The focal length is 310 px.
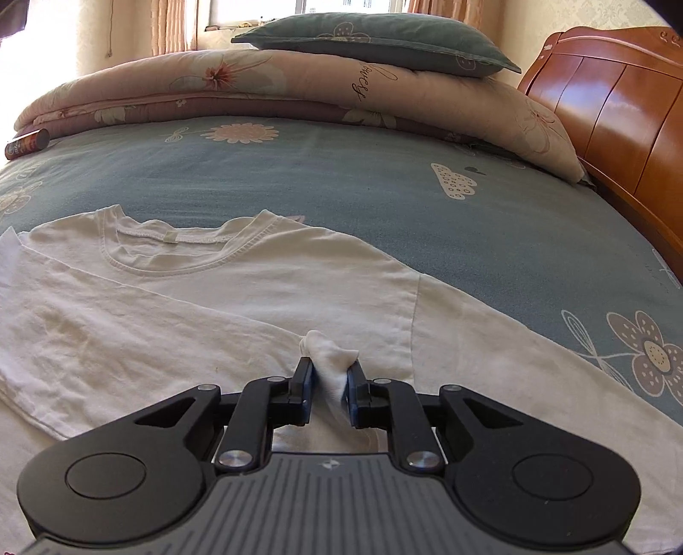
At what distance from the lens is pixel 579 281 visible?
276 mm

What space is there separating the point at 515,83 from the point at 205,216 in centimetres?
202.0

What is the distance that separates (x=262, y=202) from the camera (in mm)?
316

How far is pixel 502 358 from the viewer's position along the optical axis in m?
0.188

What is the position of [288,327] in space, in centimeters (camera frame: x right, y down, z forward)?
(-2.6, 2.1, 19.4)

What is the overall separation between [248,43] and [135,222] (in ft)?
2.278

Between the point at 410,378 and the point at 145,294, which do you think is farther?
the point at 145,294

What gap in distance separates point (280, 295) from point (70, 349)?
0.158 meters

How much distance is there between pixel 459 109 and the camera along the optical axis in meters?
0.573

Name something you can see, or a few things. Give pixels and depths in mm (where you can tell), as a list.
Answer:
- green pillow (376,38): 576 mm
- wooden headboard (618,111)

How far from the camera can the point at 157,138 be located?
0.513 meters

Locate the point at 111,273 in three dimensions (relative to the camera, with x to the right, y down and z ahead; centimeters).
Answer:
(-18.3, -1.7, 22.0)

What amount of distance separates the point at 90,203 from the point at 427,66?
2.446 ft

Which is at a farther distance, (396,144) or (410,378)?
(396,144)

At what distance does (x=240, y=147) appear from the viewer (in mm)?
465

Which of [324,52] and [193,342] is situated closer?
[193,342]

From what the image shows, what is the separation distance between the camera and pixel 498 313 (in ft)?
0.708

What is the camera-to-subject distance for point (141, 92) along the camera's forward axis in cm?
61.4
